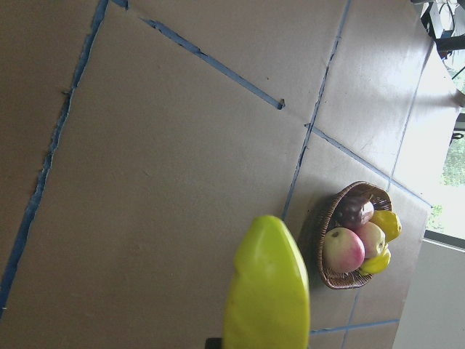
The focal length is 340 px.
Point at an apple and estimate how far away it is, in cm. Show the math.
Location: (343, 247)
Edges: (343, 227), (343, 272)
Apparent size = 272 - 227 = 45 px
Actual size ≈ 8.4 cm
Depth = focal length * actual size / apparent size = 340 * 8.4 / 45 = 63.5 cm
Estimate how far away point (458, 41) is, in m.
1.014
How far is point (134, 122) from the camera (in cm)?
38.5
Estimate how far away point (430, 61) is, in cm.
93.3
